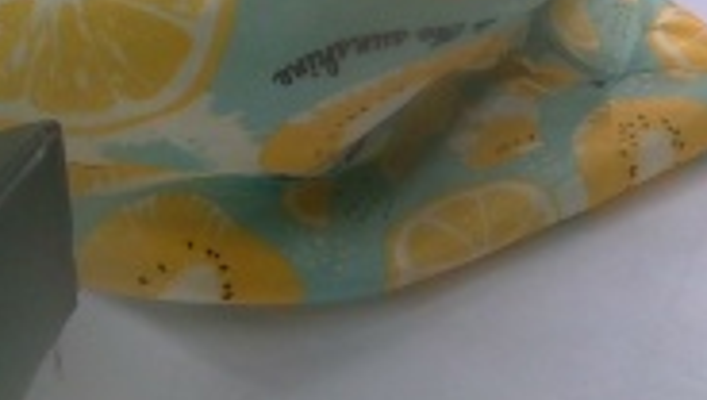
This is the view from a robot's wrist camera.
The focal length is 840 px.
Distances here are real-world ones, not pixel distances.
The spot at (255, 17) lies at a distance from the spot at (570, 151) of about 4.7 inches.
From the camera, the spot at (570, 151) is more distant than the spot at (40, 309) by 5.4 inches.
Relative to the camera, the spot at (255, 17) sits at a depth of 5.2 inches.
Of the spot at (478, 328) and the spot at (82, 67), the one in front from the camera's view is the spot at (82, 67).
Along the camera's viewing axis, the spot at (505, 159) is 8.8 inches out.
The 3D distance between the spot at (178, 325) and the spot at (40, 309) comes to 4.9 inches.
